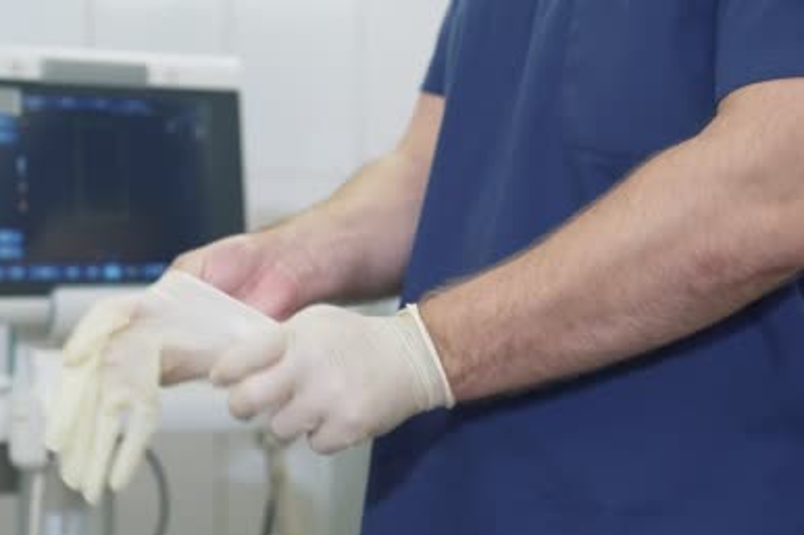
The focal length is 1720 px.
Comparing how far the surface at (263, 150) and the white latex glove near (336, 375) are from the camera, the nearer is the white latex glove near (336, 375).
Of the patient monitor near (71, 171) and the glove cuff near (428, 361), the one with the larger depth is the patient monitor.
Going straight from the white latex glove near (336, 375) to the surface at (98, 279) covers 67.4 cm.
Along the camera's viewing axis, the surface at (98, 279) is 185.9 cm out.
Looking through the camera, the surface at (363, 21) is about 244.2 cm away.
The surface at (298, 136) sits 241.7 cm from the camera.
